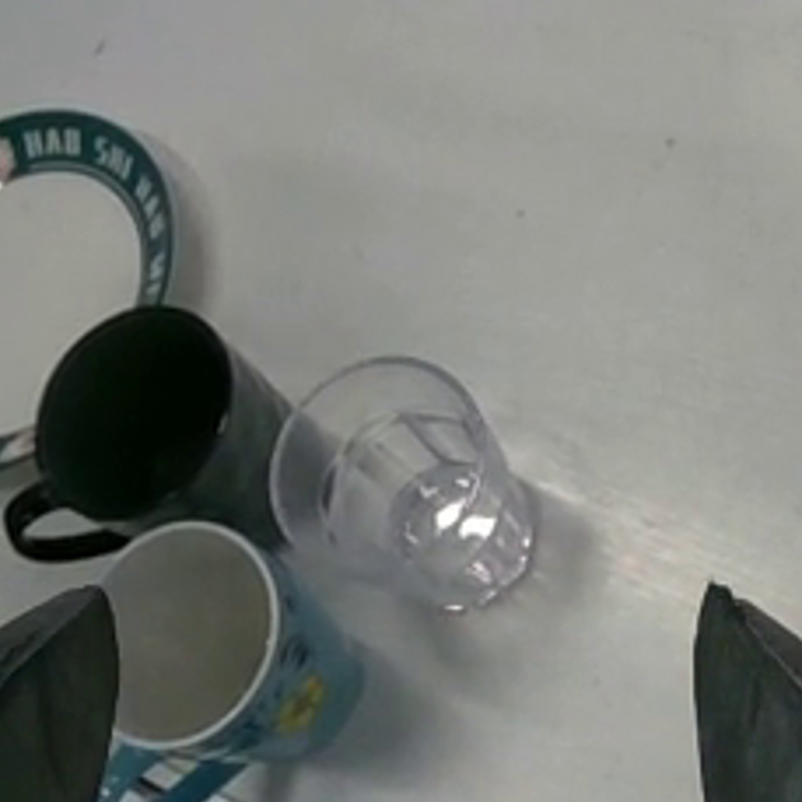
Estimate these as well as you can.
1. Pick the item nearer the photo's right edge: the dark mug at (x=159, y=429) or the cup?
the cup
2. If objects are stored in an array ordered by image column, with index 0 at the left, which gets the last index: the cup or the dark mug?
the cup
